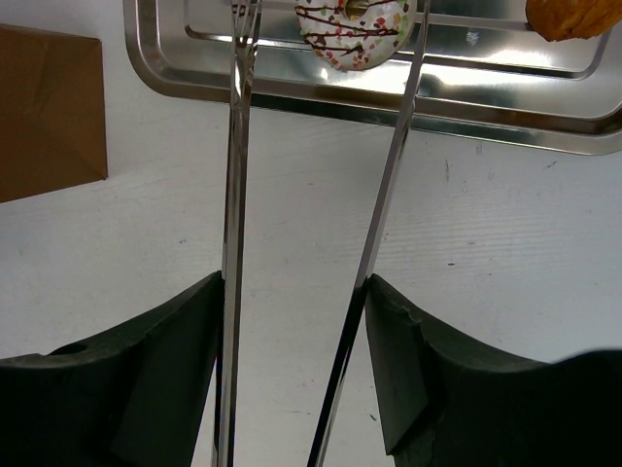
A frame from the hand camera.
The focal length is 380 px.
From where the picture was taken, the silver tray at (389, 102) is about 9.9 in away.
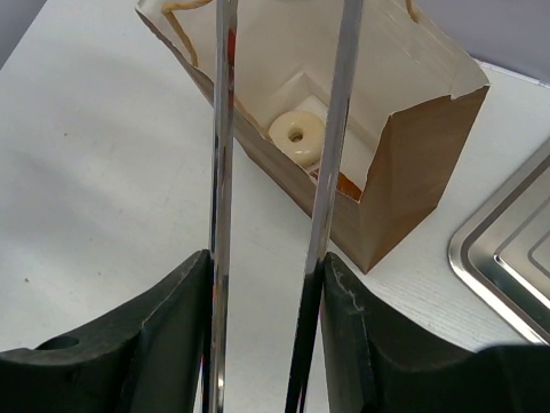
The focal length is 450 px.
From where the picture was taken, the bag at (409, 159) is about 11.6 in away.
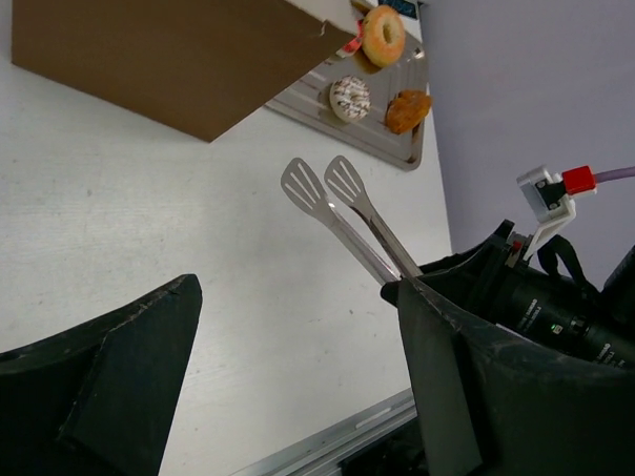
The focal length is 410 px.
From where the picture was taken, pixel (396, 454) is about 24.3 in away.
